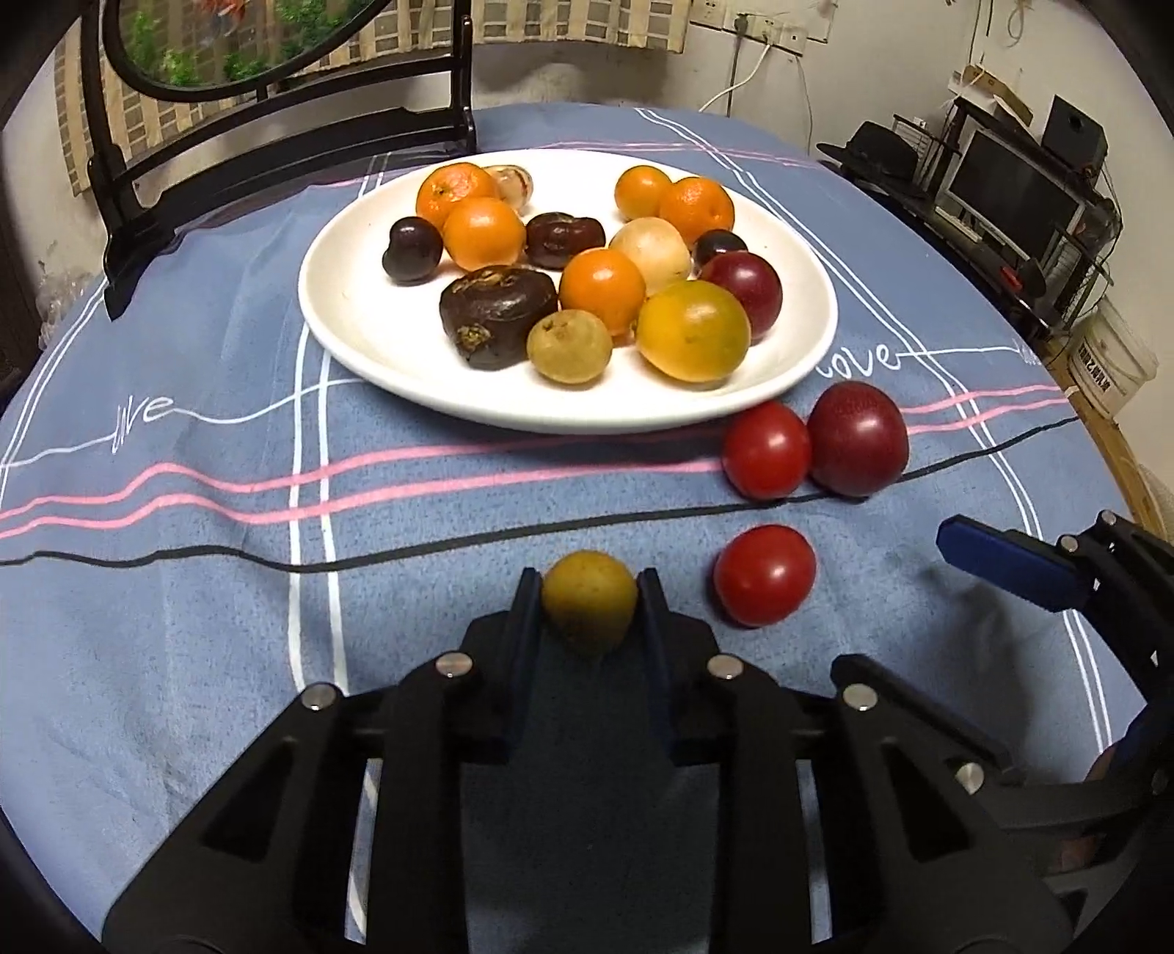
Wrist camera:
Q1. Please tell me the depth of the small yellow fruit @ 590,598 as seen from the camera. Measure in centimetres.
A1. About 10.5 cm

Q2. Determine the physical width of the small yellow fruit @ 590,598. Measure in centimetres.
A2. About 2.4 cm

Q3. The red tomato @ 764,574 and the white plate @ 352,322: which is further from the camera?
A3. The white plate

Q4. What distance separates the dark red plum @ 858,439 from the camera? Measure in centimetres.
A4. About 13.1 cm

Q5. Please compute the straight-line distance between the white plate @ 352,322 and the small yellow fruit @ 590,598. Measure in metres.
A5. About 0.146 m

